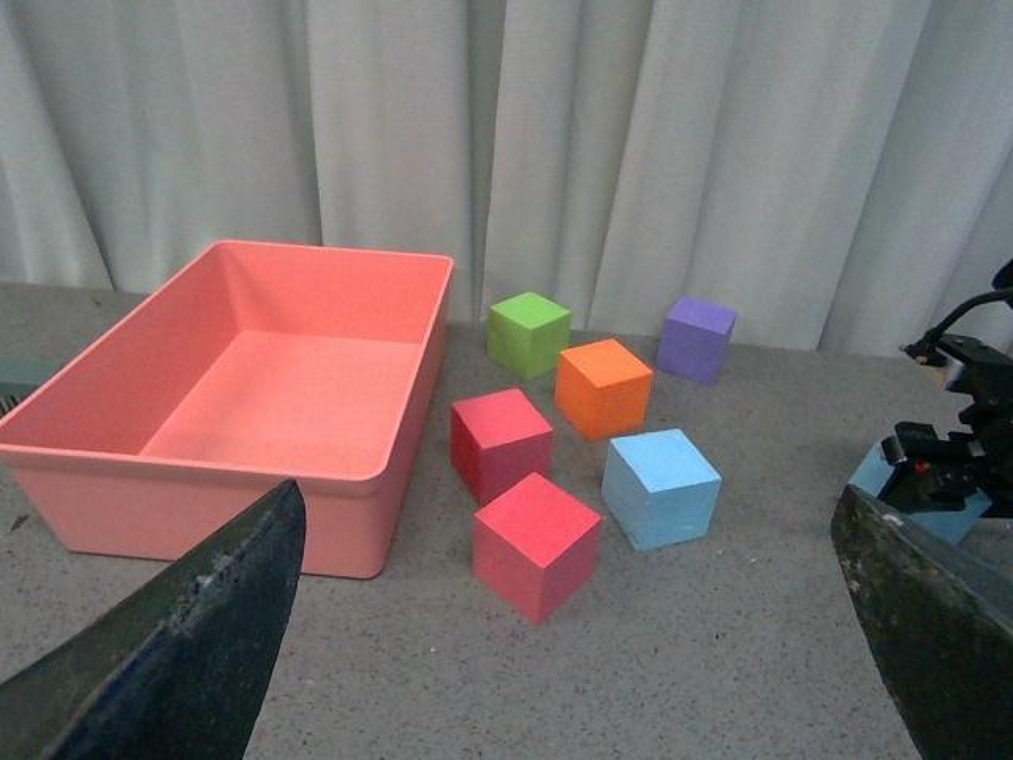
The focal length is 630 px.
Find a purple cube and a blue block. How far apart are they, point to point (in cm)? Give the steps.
Purple cube: at (698, 325), depth: about 62.7 cm
Blue block: at (659, 486), depth: about 43.0 cm
Difference across the image: about 15.7 cm
Depth difference = 62.7 - 43.0 = 19.7 cm
Distance = sqrt(difference across the image^2 + depth difference^2) = sqrt(15.7^2 + 19.7^2) = 25.2 cm
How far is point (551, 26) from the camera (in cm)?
55.8
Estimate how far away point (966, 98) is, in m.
0.581
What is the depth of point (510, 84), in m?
0.583
